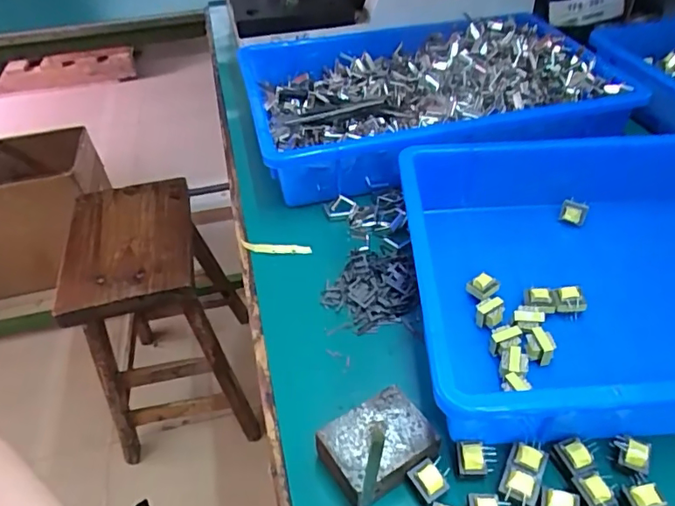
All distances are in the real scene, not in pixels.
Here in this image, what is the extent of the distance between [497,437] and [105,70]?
2.40m

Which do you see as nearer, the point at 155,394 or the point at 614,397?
the point at 614,397

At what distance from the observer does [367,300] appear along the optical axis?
379mm

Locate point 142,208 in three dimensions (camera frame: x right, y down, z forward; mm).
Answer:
(-340, -76, 921)

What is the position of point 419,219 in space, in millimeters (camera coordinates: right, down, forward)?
(71, -29, 449)

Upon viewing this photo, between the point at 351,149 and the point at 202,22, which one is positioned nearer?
the point at 351,149

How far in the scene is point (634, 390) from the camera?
247mm

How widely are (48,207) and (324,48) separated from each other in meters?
0.92

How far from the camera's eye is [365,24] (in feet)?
1.99

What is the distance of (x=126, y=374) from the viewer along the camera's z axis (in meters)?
0.96

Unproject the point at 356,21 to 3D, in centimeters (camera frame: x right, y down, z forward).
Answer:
(2.2, -27.0, 61.3)

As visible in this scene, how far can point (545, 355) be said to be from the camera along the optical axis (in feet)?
1.05

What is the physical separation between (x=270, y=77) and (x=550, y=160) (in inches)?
13.17

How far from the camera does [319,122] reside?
18.72 inches

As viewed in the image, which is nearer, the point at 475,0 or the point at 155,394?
the point at 475,0

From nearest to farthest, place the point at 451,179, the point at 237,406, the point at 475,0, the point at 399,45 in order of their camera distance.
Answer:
1. the point at 451,179
2. the point at 399,45
3. the point at 475,0
4. the point at 237,406

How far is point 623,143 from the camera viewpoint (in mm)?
402

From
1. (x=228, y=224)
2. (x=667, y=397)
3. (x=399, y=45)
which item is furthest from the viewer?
(x=228, y=224)

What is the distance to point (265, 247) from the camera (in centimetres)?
42.9

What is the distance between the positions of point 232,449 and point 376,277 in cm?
84.0

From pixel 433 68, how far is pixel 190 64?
1518 mm

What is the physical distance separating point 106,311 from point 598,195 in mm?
703

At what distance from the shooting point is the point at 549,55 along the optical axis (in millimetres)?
539
